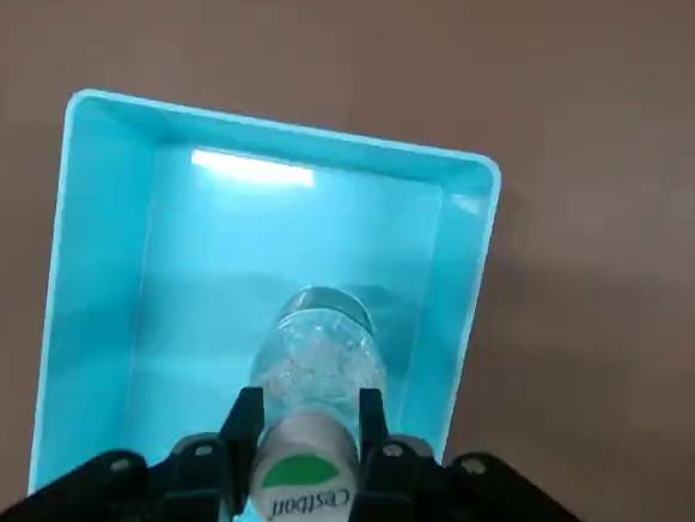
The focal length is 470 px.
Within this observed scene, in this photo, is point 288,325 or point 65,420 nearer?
point 288,325

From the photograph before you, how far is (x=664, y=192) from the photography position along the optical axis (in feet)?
1.170

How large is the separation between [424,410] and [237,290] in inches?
6.57

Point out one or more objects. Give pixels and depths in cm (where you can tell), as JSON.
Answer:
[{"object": "blue tray", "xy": [95, 267], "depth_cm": 29.9}, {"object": "water bottle", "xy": [311, 374]}]

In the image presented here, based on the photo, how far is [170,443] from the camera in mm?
380

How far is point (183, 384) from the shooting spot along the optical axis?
374 mm

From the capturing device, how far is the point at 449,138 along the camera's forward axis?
0.353 metres

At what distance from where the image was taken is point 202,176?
1.165 feet

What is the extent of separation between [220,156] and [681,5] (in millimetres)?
356

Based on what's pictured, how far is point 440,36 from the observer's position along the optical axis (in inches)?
13.56

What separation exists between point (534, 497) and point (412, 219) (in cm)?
27.7

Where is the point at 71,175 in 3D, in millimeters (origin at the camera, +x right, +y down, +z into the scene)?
(-158, -49, 260)

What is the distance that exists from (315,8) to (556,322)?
0.995 ft

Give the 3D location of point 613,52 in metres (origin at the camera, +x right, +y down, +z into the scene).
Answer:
(0.197, -0.155, 0.345)

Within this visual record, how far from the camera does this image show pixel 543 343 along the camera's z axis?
1.214ft

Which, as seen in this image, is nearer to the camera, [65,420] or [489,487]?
[489,487]

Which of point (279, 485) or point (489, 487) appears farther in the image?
point (279, 485)

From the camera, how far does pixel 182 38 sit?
1.133 feet
